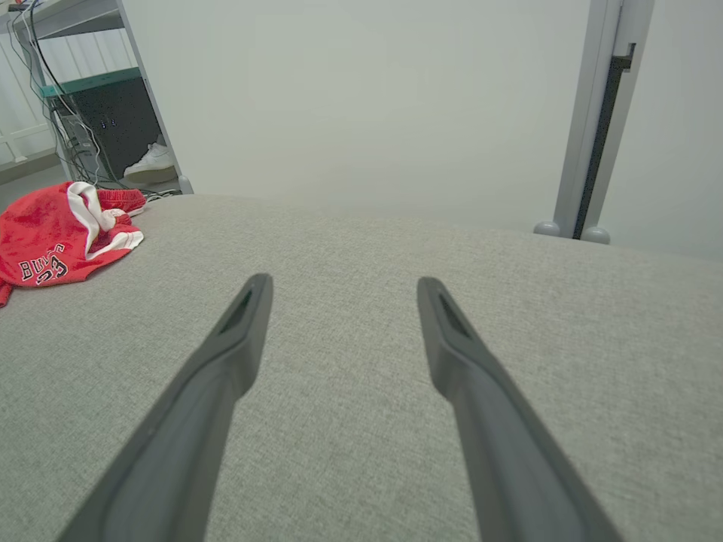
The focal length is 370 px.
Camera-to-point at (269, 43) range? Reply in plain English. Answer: About 69 cm.
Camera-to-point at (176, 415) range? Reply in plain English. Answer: About 6 cm.
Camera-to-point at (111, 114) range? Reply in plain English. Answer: About 172 cm.
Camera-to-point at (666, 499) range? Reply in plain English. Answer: About 15 cm.
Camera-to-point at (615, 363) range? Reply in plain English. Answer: About 21 cm.
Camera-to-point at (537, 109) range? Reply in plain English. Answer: About 53 cm.
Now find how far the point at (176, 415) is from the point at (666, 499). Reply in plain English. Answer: 20 cm or so.
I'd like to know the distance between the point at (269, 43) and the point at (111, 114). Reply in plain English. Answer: About 151 cm apart.
